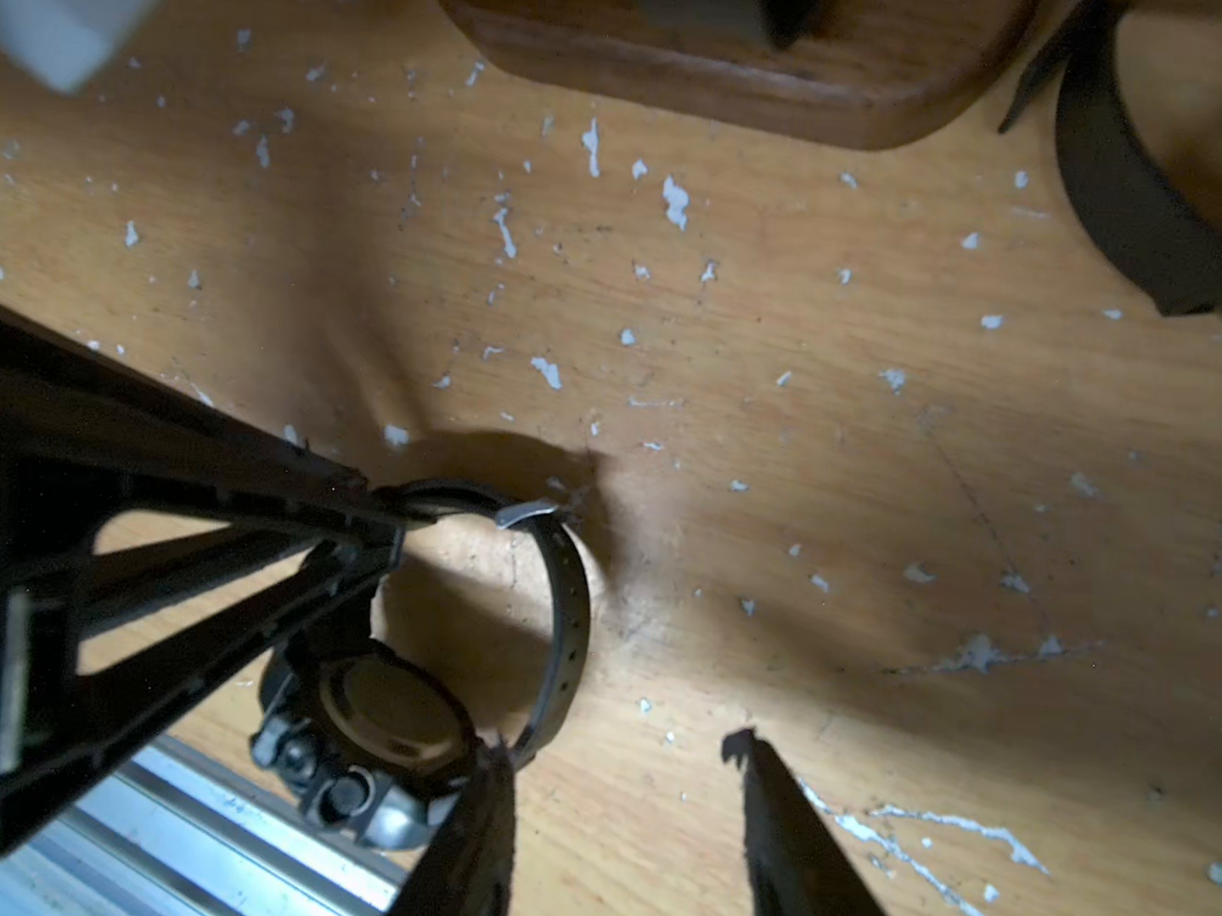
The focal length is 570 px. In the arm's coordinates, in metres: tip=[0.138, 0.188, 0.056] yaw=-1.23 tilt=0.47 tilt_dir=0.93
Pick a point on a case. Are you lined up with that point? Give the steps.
Case: pixel (379, 721)
Going straight down, the gripper lands at: (672, 651)
Error right in the picture ≈ -0.063 m
Error up in the picture ≈ -0.011 m
Picture right, in the arm's axes = (cos(yaw), sin(yaw)) = (cos(-1.23), sin(-1.23)) = (0.334, -0.942)
Picture up, in the arm's axes = (-sin(yaw), cos(yaw)) = (0.942, 0.334)
Move = error right * picture right + error up * picture up = -0.063 * (0.334, -0.942) + (-0.011) * (0.942, 0.334) = (-0.031, 0.056) m
Goal = tip + move = (0.138, 0.188) + (-0.031, 0.056) = (0.107, 0.244) m
Length of the move = sqrt((-0.031)^2 + 0.056^2) = 0.064 m
Lined up (within 0.02 m)? 0.064 >= 0.02, so no
